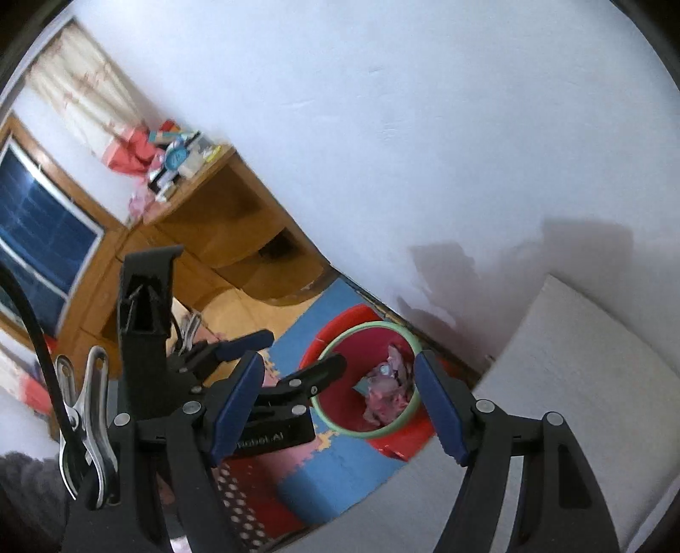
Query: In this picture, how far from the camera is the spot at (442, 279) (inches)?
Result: 16.3 in
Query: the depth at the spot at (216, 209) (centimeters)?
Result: 108.4 cm
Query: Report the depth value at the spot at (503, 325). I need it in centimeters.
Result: 35.6 cm
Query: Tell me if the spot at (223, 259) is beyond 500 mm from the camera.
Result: Yes
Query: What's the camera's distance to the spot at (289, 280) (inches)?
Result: 50.0 in
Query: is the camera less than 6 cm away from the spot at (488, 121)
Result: No
